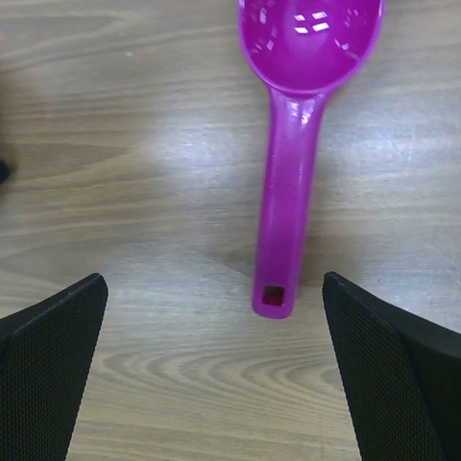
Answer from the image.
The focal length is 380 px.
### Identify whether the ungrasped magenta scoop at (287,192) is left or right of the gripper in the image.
Right.

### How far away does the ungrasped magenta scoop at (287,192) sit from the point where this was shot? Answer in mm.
171 mm.

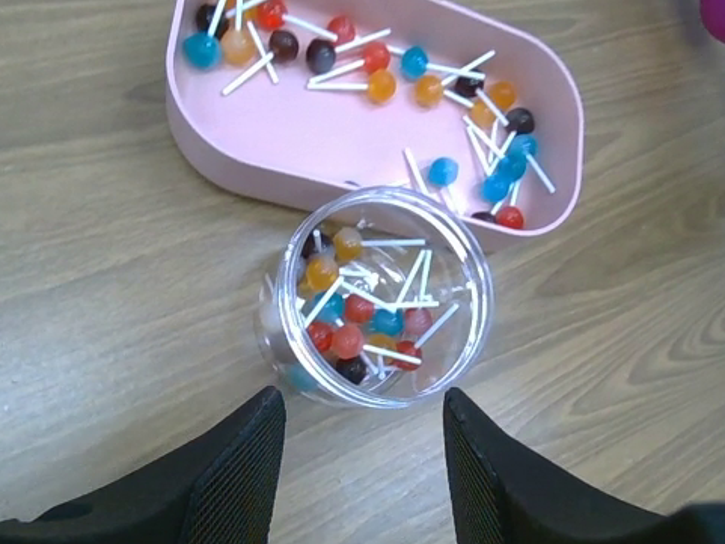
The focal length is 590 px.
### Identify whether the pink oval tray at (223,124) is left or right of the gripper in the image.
Left.

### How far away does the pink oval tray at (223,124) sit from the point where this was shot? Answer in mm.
261 mm.

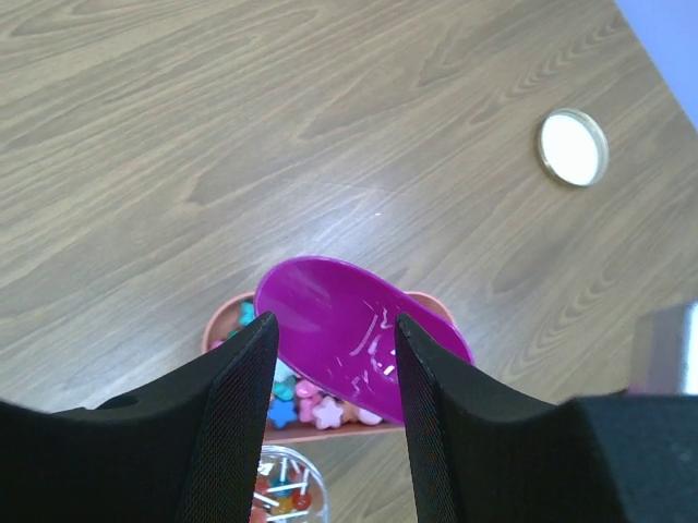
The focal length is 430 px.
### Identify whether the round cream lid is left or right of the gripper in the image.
Right.

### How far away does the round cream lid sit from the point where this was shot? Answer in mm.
450 mm.

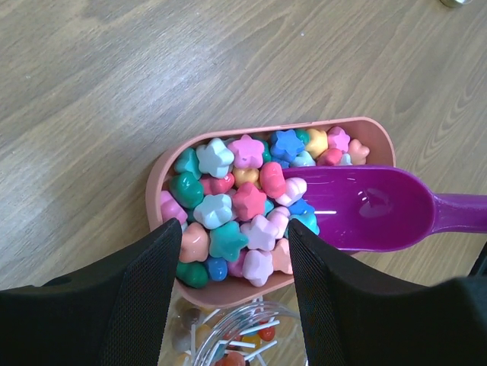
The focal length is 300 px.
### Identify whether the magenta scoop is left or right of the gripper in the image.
Right.

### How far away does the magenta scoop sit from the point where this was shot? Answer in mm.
204 mm.

